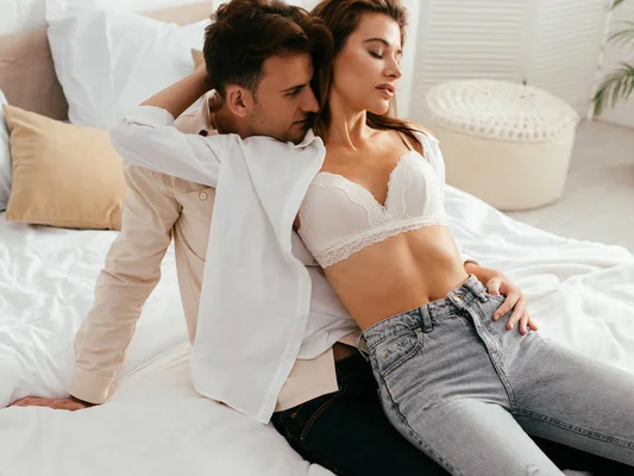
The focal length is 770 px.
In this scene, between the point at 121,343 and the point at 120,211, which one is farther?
the point at 120,211

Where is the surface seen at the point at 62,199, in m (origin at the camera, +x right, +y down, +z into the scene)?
(-0.69, -0.11, 2.09)

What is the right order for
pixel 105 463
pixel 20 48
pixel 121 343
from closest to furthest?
1. pixel 105 463
2. pixel 121 343
3. pixel 20 48

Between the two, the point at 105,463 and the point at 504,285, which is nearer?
the point at 105,463

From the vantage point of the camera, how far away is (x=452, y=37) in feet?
12.9

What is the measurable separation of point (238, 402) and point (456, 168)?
2.15 meters

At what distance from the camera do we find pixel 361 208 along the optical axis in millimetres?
1405

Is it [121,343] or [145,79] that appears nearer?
[121,343]

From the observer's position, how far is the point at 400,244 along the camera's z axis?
142cm

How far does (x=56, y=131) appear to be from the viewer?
2203mm

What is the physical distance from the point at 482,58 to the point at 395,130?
256 centimetres

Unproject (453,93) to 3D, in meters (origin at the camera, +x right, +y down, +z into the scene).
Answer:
(0.63, -0.66, 3.50)

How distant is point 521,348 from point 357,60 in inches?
24.3

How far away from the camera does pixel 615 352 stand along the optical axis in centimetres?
159

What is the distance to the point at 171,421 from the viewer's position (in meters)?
1.35

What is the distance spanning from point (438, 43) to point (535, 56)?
557 millimetres

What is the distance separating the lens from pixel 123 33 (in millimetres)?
2514

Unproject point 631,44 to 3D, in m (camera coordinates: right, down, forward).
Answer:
(1.78, -1.10, 4.32)

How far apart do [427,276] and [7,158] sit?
4.42 feet

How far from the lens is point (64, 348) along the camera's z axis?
1652 mm

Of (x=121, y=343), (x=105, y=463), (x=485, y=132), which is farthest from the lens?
(x=485, y=132)

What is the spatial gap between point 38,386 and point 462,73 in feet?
9.97

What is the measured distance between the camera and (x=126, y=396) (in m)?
1.45
